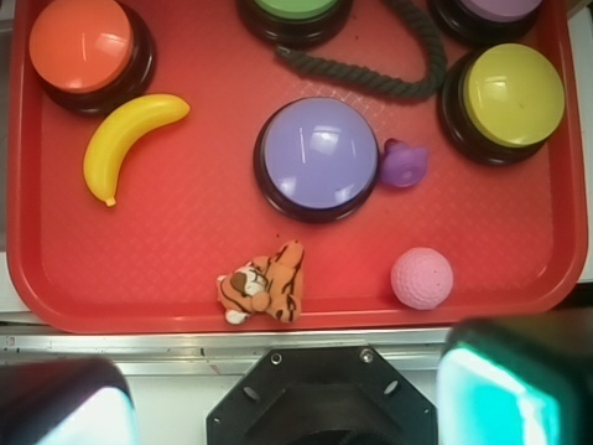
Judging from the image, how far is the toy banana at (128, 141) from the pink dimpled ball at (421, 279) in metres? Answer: about 0.224 m
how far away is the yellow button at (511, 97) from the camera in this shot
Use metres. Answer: about 0.270 m
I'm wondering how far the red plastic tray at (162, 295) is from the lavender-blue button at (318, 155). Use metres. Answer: about 0.151 m
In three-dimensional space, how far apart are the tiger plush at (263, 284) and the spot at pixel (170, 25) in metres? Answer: about 0.208 m
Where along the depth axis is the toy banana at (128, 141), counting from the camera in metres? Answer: about 0.288 m
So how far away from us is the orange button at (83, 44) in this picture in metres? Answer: about 0.270 m
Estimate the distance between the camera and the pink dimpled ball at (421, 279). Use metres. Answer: about 0.268 m
